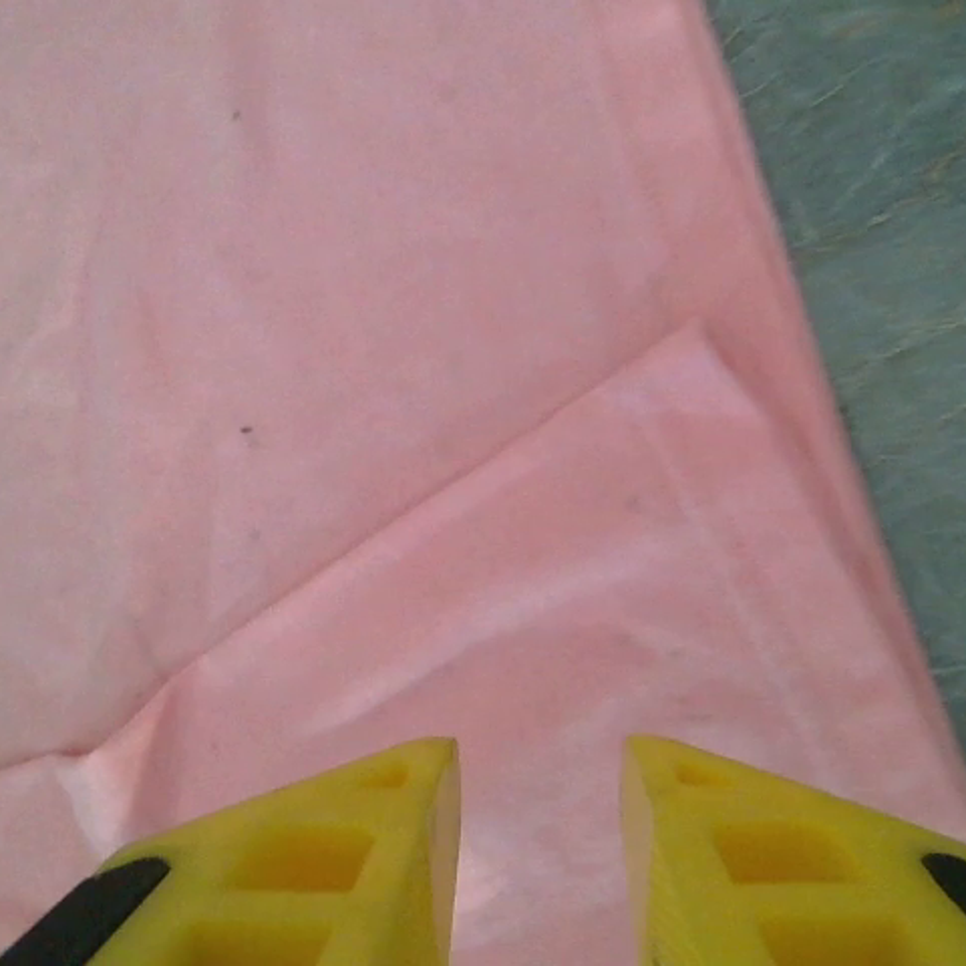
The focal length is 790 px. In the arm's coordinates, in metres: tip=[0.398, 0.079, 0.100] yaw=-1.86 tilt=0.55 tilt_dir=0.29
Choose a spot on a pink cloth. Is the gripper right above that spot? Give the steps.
Pink cloth: at (357, 393)
Going straight down, the gripper lands at: (659, 636)
Offset right in the picture ≈ -0.073 m
Offset up in the picture ≈ 0.056 m
Picture right, in the arm's axes = (cos(yaw), sin(yaw)) = (cos(-1.86), sin(-1.86)) = (-0.285, -0.958)
Picture up, in the arm's axes = (-sin(yaw), cos(yaw)) = (0.958, -0.285)
Move = offset right · picture right + offset up · picture up = -0.073 · (-0.285, -0.958) + 0.056 · (0.958, -0.285) = (0.074, 0.054) m
New position = tip + move = (0.398, 0.079) + (0.074, 0.054) = (0.472, 0.133) m
Length of the move = √(0.074² + 0.054²) = 0.092 m
Lined up (within 0.02 m)? 0.092 ≥ 0.02, so no
